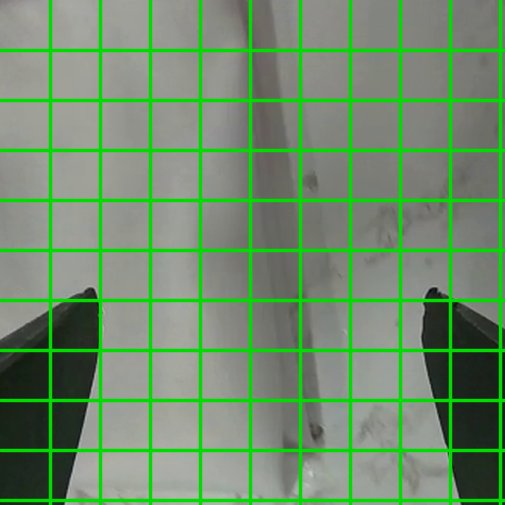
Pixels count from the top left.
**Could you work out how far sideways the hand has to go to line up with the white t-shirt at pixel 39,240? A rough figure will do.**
Left 8cm

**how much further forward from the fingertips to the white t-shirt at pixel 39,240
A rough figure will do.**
About 6cm

